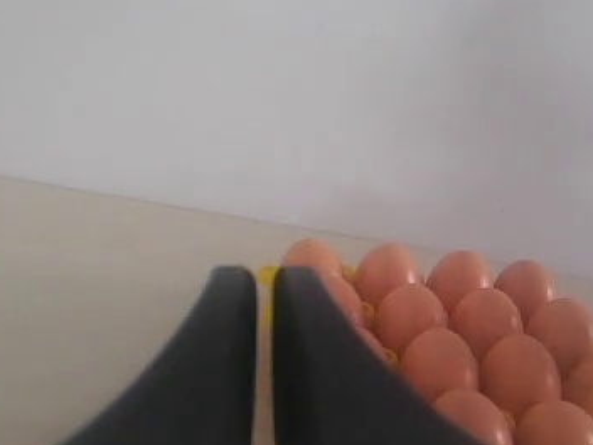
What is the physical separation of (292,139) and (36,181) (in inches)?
8.81

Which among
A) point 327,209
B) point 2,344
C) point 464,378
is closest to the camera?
point 464,378

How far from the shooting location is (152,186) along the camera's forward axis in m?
0.713

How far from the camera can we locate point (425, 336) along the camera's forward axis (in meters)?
0.439

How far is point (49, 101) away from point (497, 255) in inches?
16.23

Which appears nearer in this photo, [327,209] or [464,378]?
[464,378]

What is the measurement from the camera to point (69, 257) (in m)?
0.601

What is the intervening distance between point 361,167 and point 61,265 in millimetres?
261

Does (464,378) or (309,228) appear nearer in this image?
(464,378)

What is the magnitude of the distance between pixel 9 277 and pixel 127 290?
0.079 meters

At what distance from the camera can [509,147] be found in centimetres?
69.9

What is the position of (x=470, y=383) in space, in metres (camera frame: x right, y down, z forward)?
(0.084, 0.077, 0.415)

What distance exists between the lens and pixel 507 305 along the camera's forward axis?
18.85 inches

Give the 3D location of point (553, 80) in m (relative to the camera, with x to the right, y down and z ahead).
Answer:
(0.207, -0.115, 0.668)

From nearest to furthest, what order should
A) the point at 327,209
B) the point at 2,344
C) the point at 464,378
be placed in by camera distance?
the point at 464,378, the point at 2,344, the point at 327,209

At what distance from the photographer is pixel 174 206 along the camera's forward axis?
0.721 metres

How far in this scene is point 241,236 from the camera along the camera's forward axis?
2.263 ft

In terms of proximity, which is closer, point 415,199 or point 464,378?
point 464,378

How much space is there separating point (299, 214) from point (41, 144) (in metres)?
0.228

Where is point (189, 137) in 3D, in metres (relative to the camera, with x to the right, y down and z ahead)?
(-0.090, -0.071, 0.689)

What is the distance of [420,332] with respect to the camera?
1.494 ft

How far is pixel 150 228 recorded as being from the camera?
2.180ft

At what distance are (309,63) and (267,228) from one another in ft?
0.487
